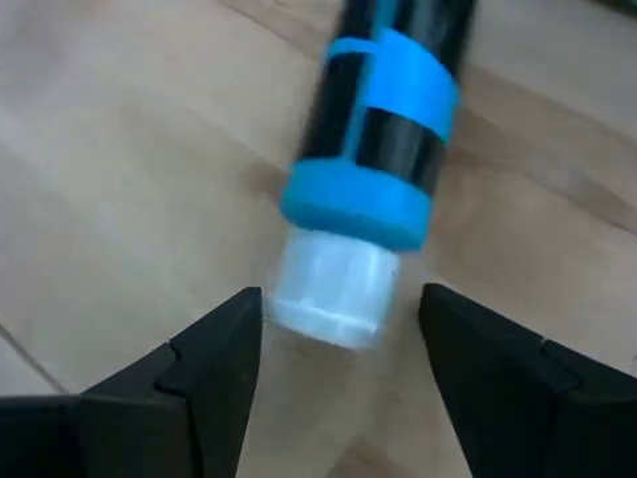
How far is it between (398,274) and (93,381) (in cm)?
9.0

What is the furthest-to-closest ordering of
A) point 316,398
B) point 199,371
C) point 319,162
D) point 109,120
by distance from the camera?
point 109,120 > point 316,398 > point 319,162 > point 199,371

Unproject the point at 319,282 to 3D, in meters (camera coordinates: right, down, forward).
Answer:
(0.000, 0.009, 0.089)

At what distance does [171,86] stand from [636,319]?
0.473ft

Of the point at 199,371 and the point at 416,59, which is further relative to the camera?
the point at 416,59

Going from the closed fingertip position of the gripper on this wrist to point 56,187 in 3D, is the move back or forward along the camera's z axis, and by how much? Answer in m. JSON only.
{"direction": "forward", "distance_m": 0.023}

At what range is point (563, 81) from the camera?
120 mm

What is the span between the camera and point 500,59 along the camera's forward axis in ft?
0.404

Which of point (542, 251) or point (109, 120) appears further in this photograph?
point (109, 120)

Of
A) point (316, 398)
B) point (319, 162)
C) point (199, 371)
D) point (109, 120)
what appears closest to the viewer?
point (199, 371)

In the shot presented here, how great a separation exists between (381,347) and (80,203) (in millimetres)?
99

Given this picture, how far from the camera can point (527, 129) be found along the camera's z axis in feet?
0.388

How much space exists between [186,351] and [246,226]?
5.7 cm

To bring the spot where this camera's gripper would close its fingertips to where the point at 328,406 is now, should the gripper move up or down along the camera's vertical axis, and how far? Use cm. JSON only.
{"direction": "down", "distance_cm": 2.5}

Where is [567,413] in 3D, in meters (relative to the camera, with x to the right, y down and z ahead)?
(0.033, 0.023, 0.058)

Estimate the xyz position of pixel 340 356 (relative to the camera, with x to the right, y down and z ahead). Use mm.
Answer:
(6, 31, 113)

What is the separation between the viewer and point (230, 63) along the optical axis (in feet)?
0.438

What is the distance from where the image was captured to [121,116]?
135 millimetres

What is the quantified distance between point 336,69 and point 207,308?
7.1 centimetres

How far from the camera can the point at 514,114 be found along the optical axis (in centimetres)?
12.0

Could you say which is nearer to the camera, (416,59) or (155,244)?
(416,59)

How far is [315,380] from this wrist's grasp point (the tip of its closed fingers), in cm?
2.1

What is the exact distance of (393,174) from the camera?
86 millimetres

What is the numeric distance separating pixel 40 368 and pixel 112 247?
0.040 meters

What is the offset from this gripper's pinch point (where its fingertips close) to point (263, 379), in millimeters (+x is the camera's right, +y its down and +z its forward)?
(-23, 19, 5)

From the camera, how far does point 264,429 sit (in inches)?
4.40

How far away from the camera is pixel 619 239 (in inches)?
4.33
